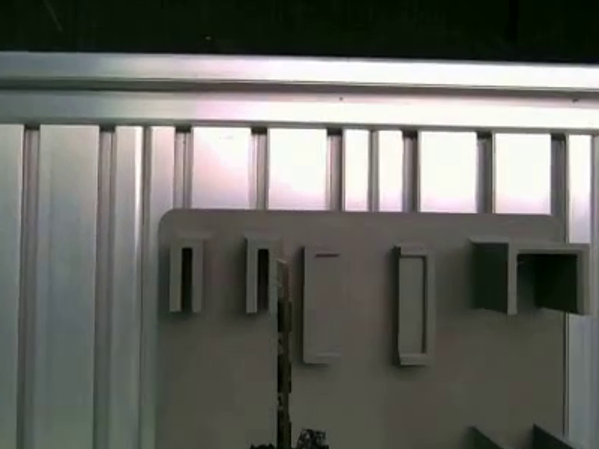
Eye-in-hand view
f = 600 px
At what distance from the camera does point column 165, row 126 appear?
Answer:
11.9 in
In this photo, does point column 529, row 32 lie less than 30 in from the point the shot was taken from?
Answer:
nope
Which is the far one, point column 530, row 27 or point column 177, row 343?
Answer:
point column 530, row 27
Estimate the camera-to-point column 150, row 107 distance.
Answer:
11.8 in
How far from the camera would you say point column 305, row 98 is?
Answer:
12.2 in
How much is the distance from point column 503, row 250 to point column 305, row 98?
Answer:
4.8 in
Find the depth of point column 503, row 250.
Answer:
11.0 in
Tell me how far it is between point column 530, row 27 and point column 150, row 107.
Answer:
40.8 in
